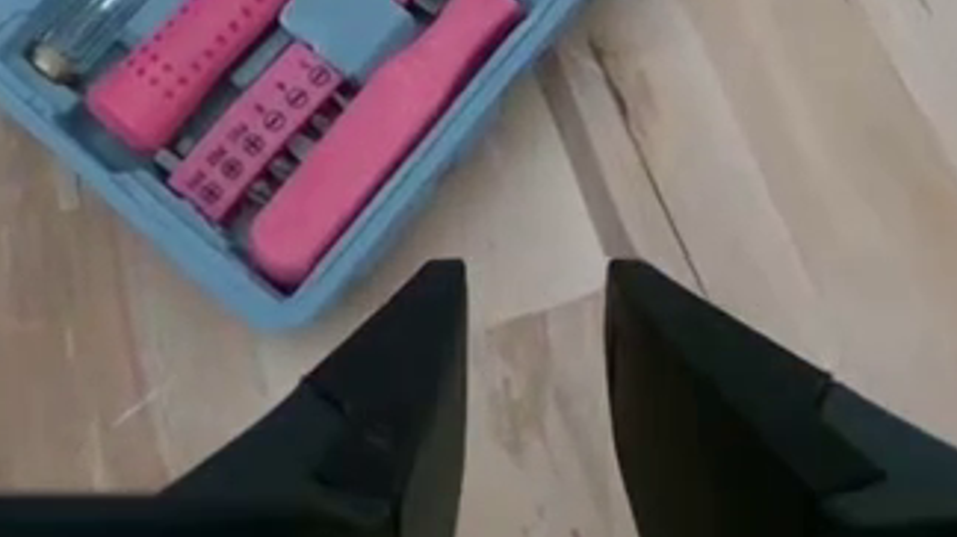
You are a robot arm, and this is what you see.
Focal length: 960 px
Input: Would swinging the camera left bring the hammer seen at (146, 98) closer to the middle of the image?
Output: yes
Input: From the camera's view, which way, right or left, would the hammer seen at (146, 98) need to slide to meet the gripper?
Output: right
